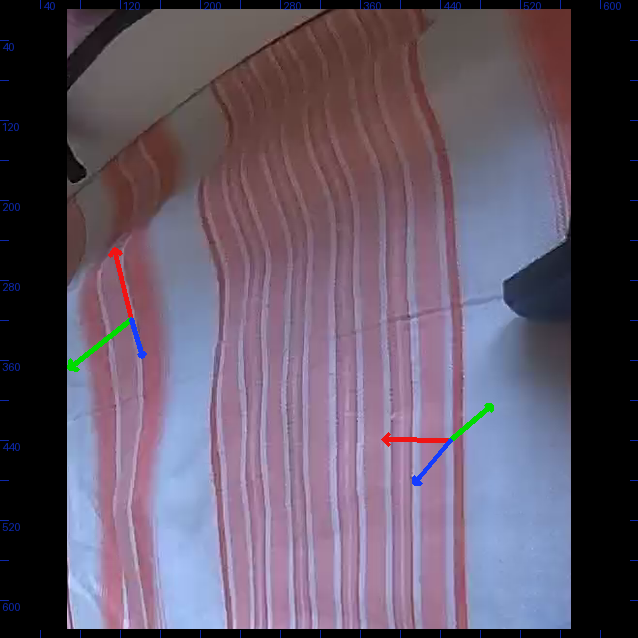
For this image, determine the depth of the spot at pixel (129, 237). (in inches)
Approx. 9.0 inches
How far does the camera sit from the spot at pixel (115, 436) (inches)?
Approx. 8.6 inches
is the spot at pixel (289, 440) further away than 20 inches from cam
No
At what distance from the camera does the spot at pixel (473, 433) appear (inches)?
Approx. 4.9 inches
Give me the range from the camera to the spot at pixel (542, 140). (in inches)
Approx. 5.1 inches
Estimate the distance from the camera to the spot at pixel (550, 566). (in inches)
Approx. 4.2 inches
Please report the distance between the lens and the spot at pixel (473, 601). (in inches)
Approx. 4.5 inches
